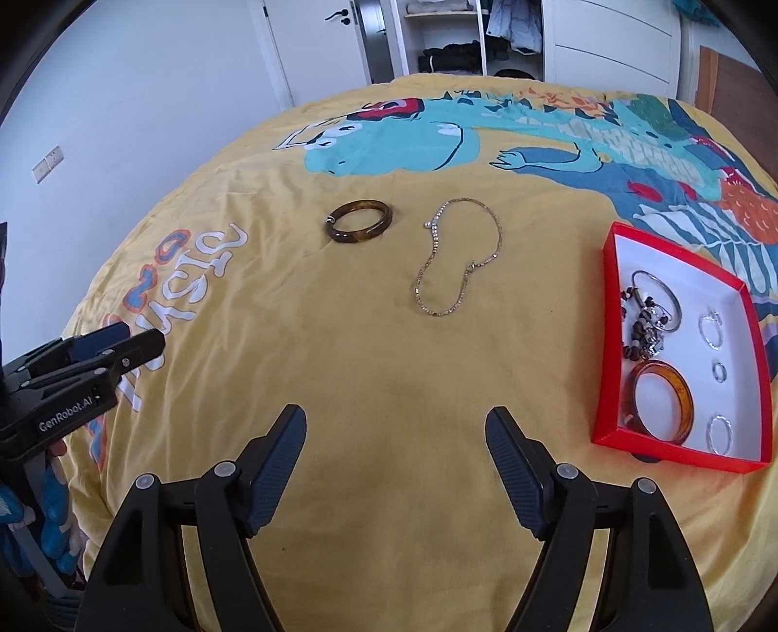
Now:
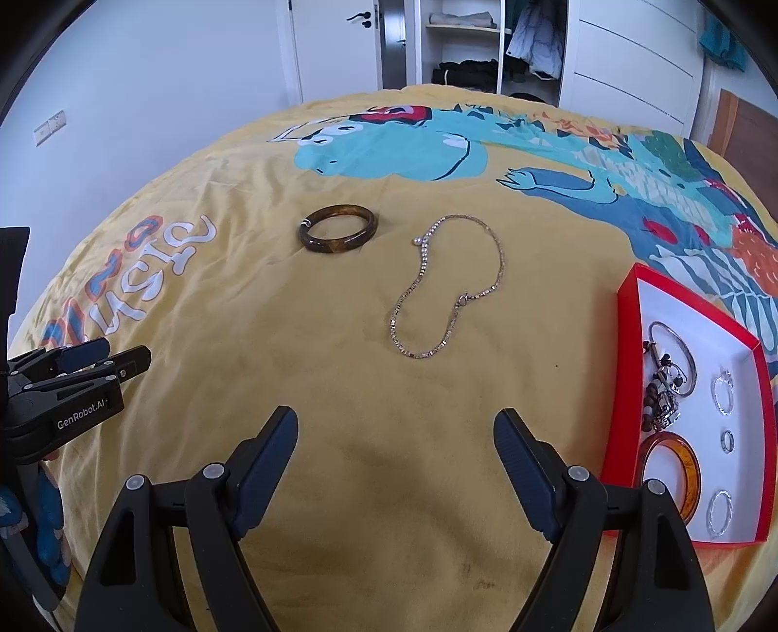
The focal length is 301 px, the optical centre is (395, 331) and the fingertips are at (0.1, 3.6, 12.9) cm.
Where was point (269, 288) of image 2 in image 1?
[308, 276]
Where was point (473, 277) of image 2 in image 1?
[477, 249]
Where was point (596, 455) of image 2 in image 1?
[594, 380]
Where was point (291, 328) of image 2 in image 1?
[334, 305]
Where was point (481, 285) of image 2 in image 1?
[484, 254]
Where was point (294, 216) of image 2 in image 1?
[318, 215]
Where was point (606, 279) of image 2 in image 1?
[591, 239]
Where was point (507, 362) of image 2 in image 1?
[510, 312]
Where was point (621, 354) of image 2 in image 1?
[607, 300]
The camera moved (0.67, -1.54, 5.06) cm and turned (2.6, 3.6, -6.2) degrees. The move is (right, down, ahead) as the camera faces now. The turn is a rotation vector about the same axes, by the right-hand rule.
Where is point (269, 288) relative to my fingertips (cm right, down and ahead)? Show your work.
Match in image 1: (308, 276)
Lens distortion: too large to triangulate
Depth by eye ≈ 23.3 cm
Right of the camera ≈ -10.5 cm
Down from the camera ≈ -3.6 cm
Offset = (right, down, depth) - fingertips = (-10.5, -3.6, 23.3) - (0.1, 3.6, 12.9) = (-10.6, -7.2, 10.4) cm
Between the fingers? no
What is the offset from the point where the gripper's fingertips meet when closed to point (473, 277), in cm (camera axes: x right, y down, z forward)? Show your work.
Match in image 1: (477, 249)
Lens distortion: small
Corrected for the turn = (477, 249) rotated by (-2.6, -3.6, 6.2) degrees = (464, 273)
Disparity in x = 464 - 473 = -9 px, too small to triangulate
Depth by eye ≈ 23.1 cm
Right of the camera ≈ 6.2 cm
Down from the camera ≈ -4.3 cm
Offset = (right, down, depth) - fingertips = (6.2, -4.3, 23.1) - (0.1, 3.6, 12.9) = (6.1, -7.9, 10.2) cm
Between the fingers? no
